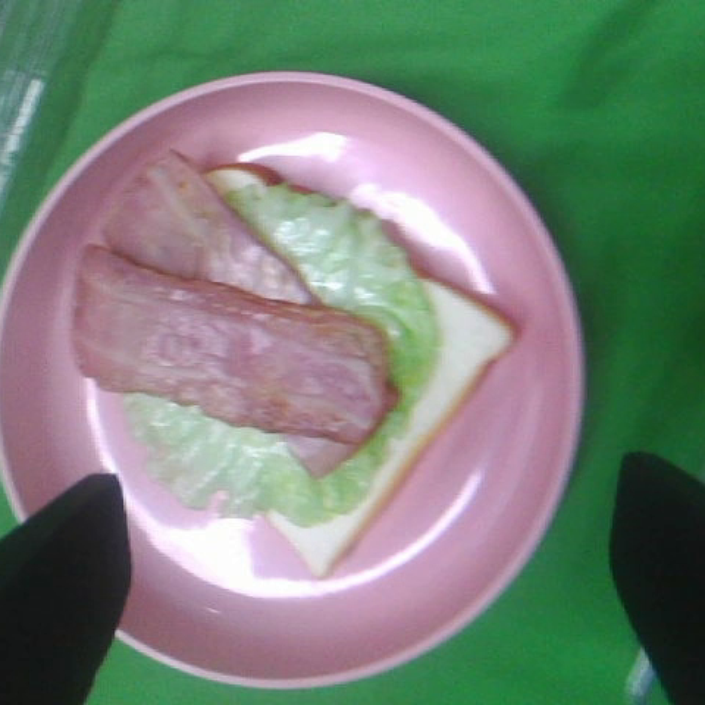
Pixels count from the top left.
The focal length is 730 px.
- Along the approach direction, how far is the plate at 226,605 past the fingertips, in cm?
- approx. 11.8 cm
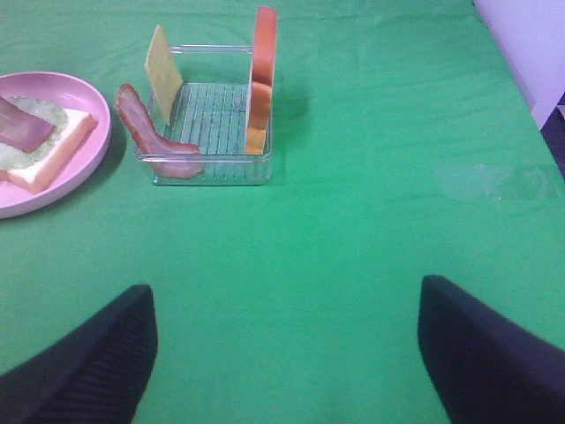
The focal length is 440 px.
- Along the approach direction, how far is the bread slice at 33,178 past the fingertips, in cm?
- approx. 31.6 cm
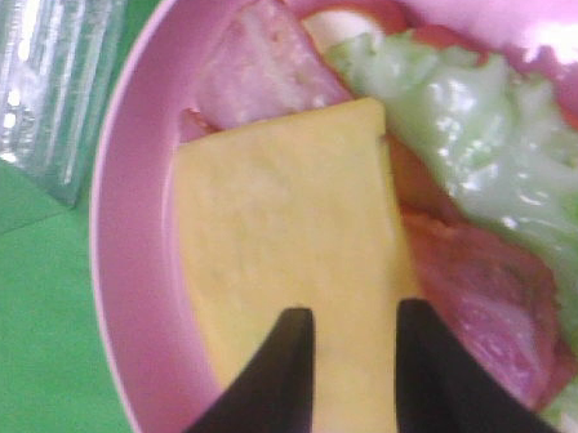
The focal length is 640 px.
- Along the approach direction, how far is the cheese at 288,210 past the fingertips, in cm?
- approx. 4.4 cm
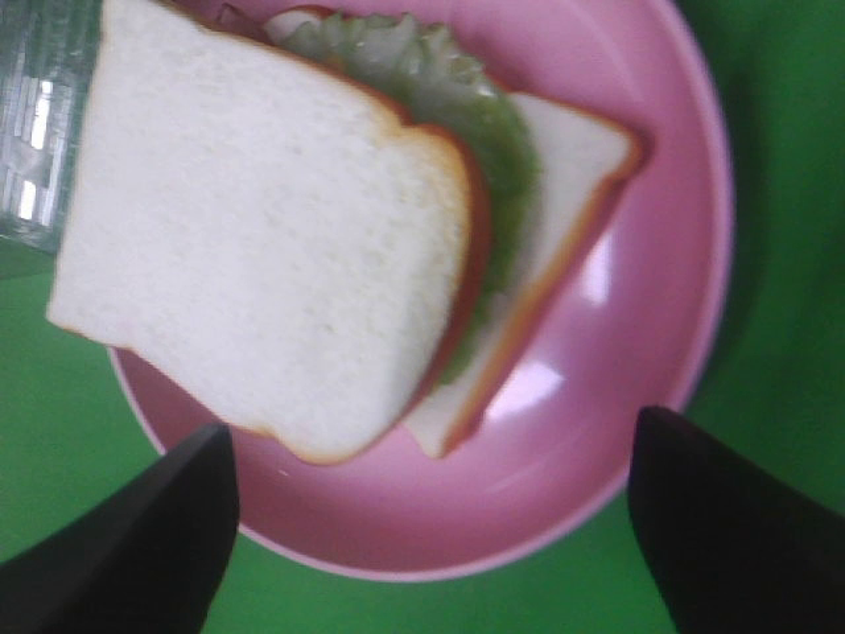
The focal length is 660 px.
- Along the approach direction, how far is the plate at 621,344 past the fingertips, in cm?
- approx. 6.7 cm
